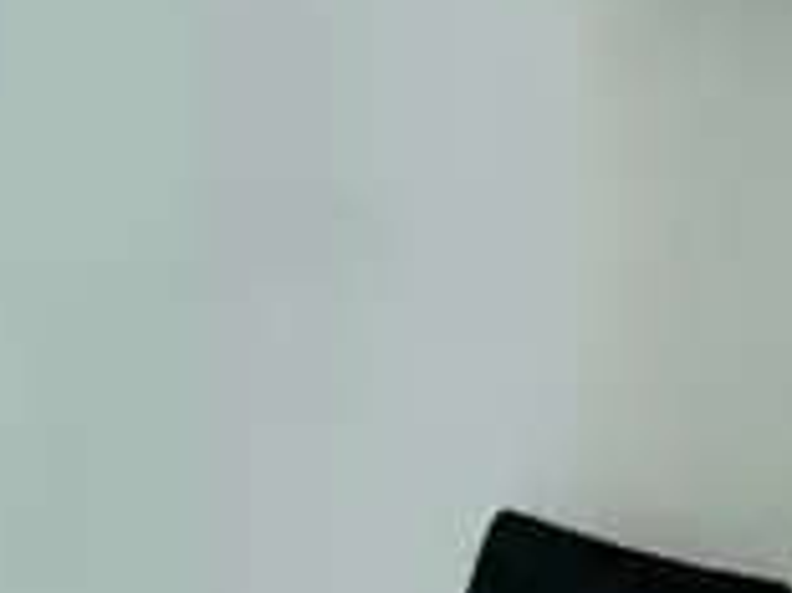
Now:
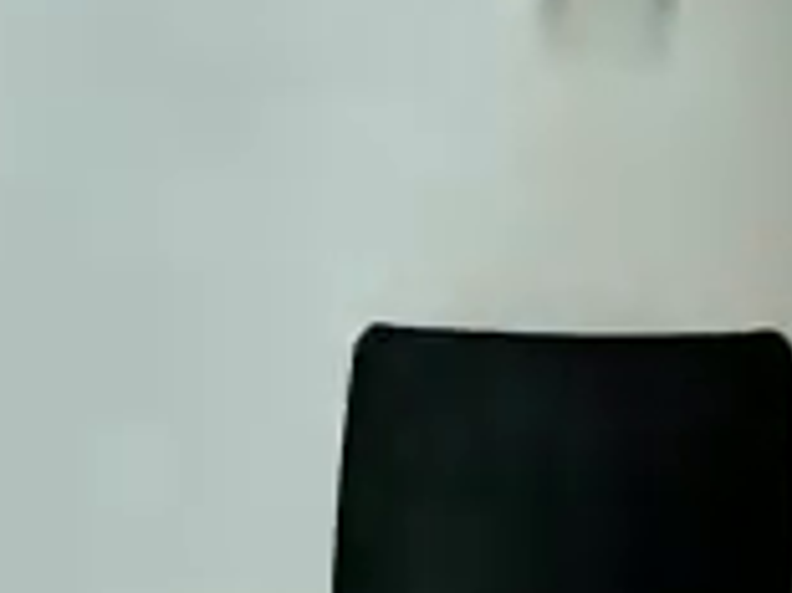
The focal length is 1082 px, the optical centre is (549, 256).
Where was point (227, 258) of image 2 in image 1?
[305, 405]
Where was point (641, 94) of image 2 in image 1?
[640, 294]
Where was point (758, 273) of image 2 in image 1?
[722, 446]
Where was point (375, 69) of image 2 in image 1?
[430, 258]
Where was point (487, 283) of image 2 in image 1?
[509, 442]
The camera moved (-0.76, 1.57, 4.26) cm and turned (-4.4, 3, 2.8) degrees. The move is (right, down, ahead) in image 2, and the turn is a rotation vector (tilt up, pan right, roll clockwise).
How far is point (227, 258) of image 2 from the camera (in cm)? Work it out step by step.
In image 1: (305, 405)
Lens distortion: too large to triangulate
Depth ≈ 16.2 cm
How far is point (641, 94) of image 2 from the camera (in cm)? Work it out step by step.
In image 1: (640, 294)
Lens distortion: small
With the camera's turn undone = (640, 294) rotated by (4.4, -3, -2.8) degrees = (583, 208)
Parallax in y = 208 - 94 = 114 px
Pixels from centre = 208 - 256 = -48 px
Depth = (focal length × move down - pixels from centre × move ahead) / parallax = (1082 × 1.57 - (-48) × 4.26) / 114 = (1698.74 - (-204.48)) / 114 = 1903.22 / 114 = 16.7 cm
